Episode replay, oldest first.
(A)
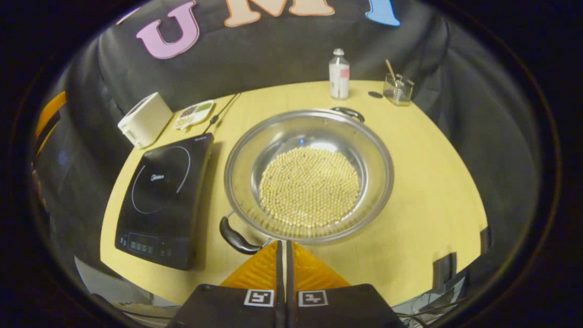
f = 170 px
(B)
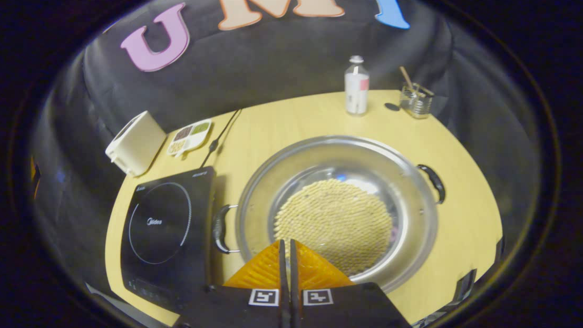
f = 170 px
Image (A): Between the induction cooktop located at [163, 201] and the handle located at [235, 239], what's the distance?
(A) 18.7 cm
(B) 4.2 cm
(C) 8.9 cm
A
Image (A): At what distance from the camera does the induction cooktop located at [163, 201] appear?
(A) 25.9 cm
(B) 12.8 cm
A
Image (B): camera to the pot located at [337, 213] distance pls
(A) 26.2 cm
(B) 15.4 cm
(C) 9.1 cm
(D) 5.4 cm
A
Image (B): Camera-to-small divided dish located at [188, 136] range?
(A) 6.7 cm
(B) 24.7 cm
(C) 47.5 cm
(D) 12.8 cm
C
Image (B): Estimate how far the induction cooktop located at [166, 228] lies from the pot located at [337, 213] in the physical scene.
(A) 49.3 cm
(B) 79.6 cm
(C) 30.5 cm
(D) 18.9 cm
C
